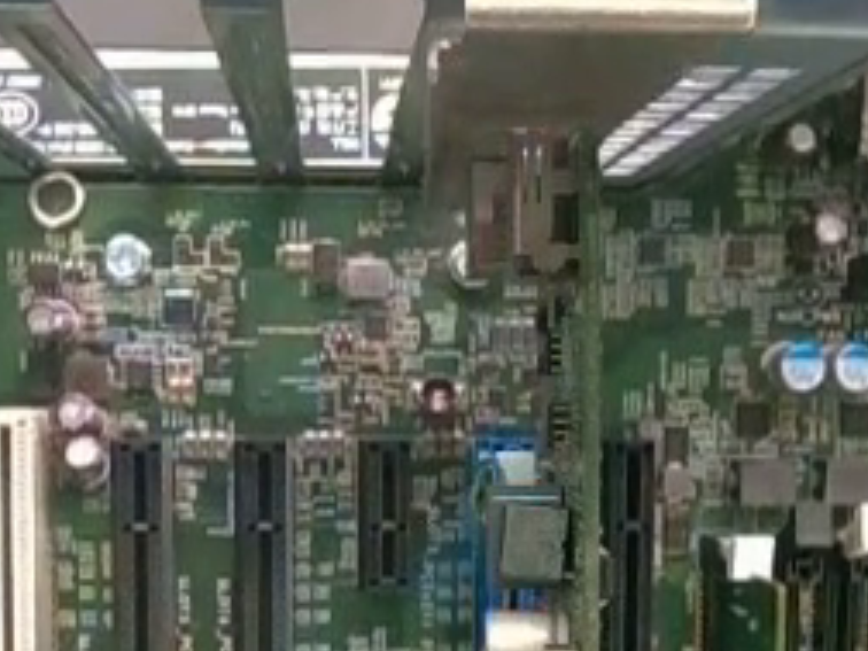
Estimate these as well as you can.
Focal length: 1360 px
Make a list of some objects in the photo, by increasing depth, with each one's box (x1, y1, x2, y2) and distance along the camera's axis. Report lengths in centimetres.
1. black PCI slot: [355, 437, 413, 589]; 22.6 cm
2. blue silver capacitor: [761, 338, 830, 396]; 22.9 cm

